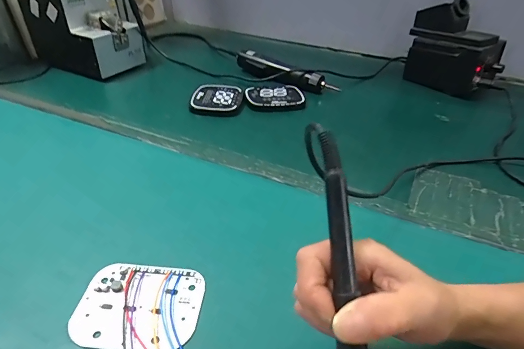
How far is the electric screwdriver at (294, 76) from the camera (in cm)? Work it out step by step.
Opposite edges: (237, 55), (340, 91)
Real span parallel to the image plane ≈ 22.0 cm
Span in pixels = √((340 − 237)² + (91 − 55)²) = 109 px
Focal length ≈ 350 px
Depth = focal length × real span ÷ span in pixels = 350 × 22.0 ÷ 109 = 70.6 cm
